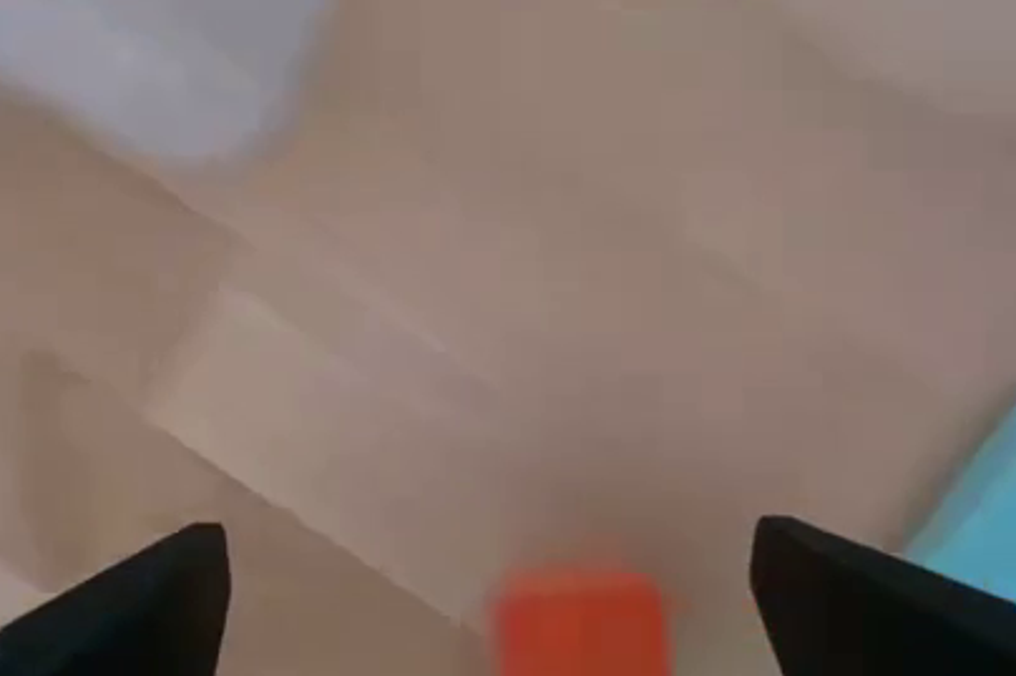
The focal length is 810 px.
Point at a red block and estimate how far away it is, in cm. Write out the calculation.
Position in the image: (579, 619)
Opposite edges: (502, 675), (666, 655)
Size in the image = √((666 - 502)² + (675 - 655)²) = 165 px
Physical size ≈ 3.3 cm
Distance from the camera = focal length × physical size / size in the image = 810 × 3.3 / 165 = 16.2 cm
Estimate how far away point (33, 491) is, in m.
0.186
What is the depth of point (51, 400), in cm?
18.6
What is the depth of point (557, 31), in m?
0.170
